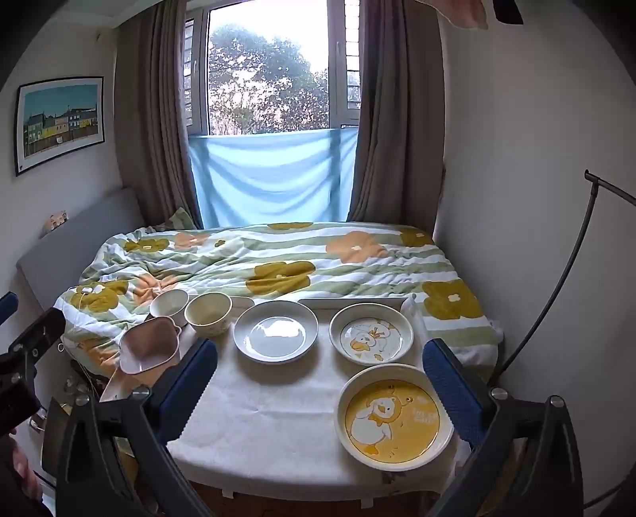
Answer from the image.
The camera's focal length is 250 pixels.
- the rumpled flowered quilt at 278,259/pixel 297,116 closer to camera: rumpled flowered quilt at 278,259
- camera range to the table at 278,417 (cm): 33.5
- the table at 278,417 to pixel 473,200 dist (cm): 119.6
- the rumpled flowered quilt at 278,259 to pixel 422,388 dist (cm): 86.7
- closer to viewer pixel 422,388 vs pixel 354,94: pixel 422,388
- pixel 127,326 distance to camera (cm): 70.8
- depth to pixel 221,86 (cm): 121.0
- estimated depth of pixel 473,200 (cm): 98.3
